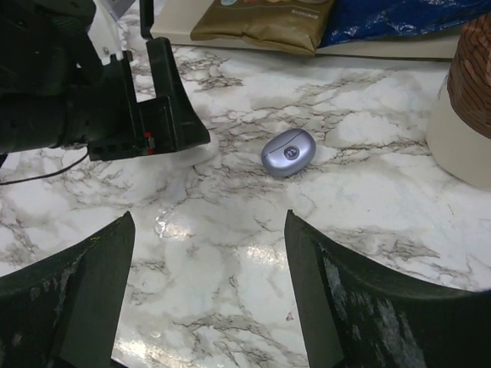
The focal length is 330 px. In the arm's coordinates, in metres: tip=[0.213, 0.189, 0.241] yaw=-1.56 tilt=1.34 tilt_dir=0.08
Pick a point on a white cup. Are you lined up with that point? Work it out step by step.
White cup: at (465, 103)
Spot straight below the gripper: (285, 292)
Offset right in the image: about 0.169 m
Offset up in the image: about 0.118 m
Image right, in the arm's axes = (cos(yaw), sin(yaw)) = (cos(-1.56), sin(-1.56)) = (0.011, -1.000)
Image up, in the arm's axes = (-sin(yaw), cos(yaw)) = (1.000, 0.011)
Move = offset right * image right + offset up * image up = 0.169 * (0.011, -1.000) + 0.118 * (1.000, 0.011) = (0.120, -0.168) m
New position = tip + move = (0.213, 0.189) + (0.120, -0.168) = (0.333, 0.021) m
Distance to move = sqrt(0.120^2 + (-0.168)^2) = 0.206 m
Lined up (within 0.02 m)? 0.206 >= 0.02, so no
